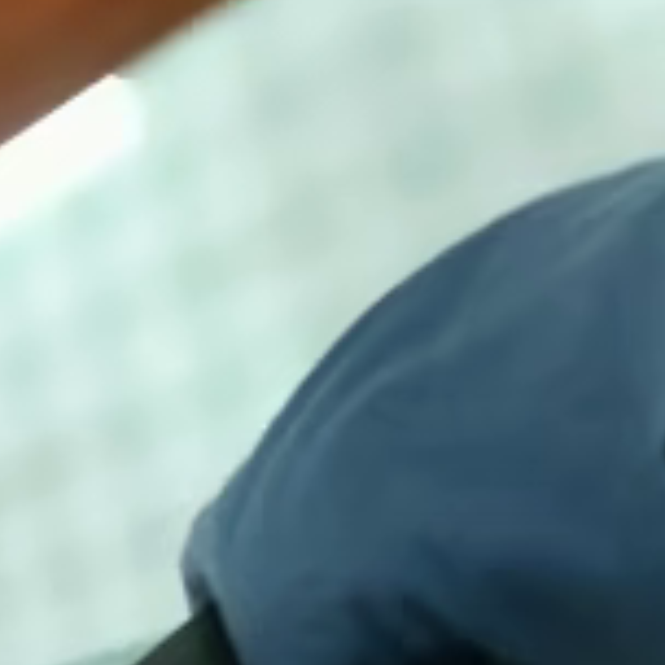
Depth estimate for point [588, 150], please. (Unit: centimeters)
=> 53.1 centimeters.
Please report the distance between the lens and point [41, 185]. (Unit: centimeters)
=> 69.9 centimeters or so.
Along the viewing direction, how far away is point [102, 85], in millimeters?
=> I'd say 679 millimeters.
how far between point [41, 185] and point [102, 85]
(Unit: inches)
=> Just about 3.2 inches.
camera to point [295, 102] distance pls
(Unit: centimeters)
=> It's about 61.2 centimeters away.
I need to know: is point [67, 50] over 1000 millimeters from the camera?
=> no
